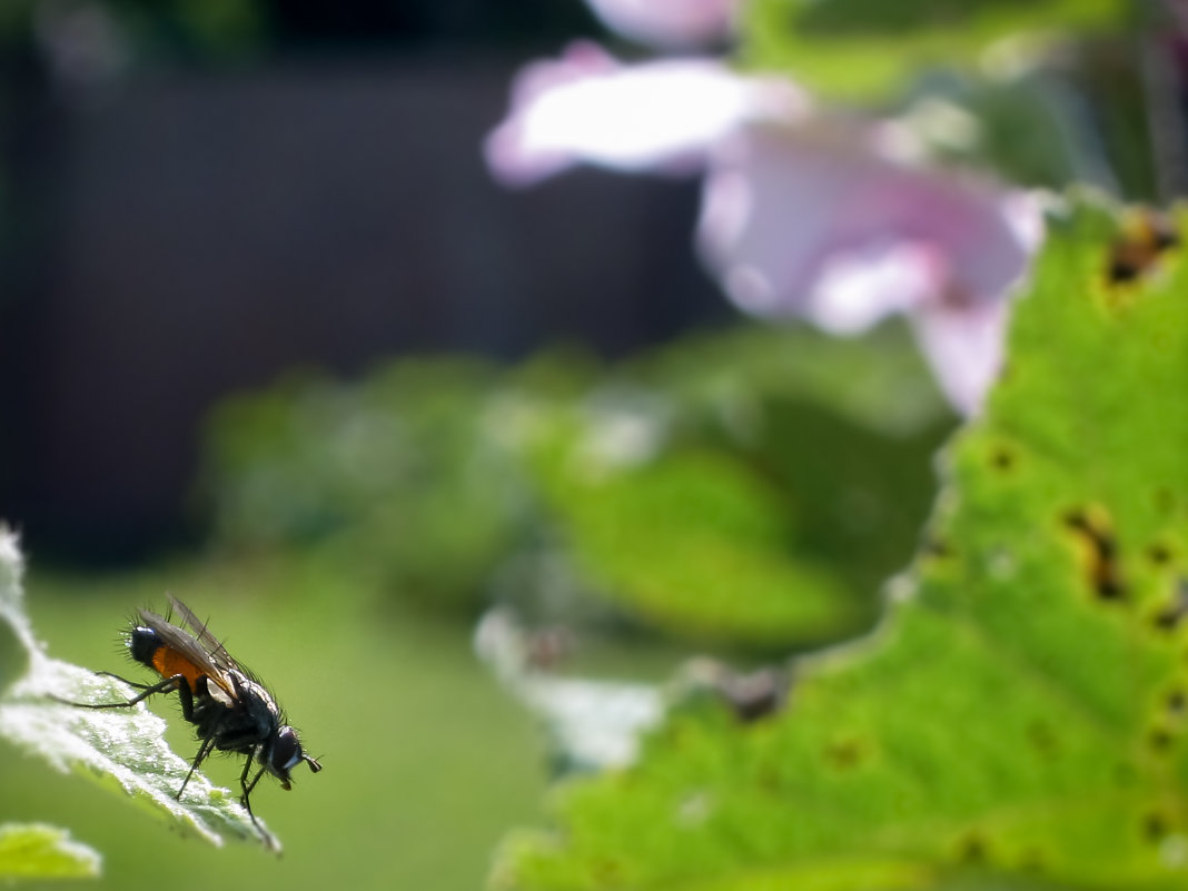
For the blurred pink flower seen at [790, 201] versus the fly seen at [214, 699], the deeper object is the blurred pink flower.
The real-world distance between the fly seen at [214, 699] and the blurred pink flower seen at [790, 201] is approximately 8.2 cm.
